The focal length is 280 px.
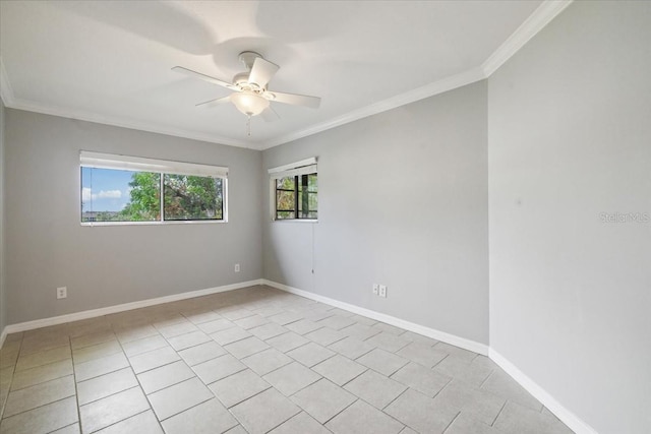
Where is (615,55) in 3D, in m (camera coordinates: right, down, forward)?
(1.39, -0.77, 1.34)

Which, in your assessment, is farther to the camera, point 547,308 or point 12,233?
point 12,233

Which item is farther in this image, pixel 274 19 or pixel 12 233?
pixel 12 233

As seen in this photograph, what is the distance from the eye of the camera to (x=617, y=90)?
134 cm

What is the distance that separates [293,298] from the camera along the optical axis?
409 cm

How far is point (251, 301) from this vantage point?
394 cm

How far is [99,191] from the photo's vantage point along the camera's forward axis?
348cm

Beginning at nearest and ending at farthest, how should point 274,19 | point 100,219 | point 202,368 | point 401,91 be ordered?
point 274,19 → point 202,368 → point 401,91 → point 100,219

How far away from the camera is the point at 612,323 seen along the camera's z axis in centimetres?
136

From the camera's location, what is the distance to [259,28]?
183cm

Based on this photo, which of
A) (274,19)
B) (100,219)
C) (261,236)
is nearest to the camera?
(274,19)

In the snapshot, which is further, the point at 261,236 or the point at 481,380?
the point at 261,236

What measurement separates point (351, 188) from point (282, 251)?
1734 millimetres

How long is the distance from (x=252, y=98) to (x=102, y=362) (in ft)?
8.15

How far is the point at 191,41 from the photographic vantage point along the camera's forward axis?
196cm

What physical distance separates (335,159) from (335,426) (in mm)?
2859

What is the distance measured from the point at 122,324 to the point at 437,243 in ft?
11.4

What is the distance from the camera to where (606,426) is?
1392mm

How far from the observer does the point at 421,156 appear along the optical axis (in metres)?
2.80

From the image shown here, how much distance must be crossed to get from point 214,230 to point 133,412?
289 cm

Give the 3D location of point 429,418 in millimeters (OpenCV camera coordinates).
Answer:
(616, 1189, 1664)

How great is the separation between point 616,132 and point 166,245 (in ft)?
14.8

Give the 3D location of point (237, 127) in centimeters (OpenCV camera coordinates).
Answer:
(-123, -125, 393)
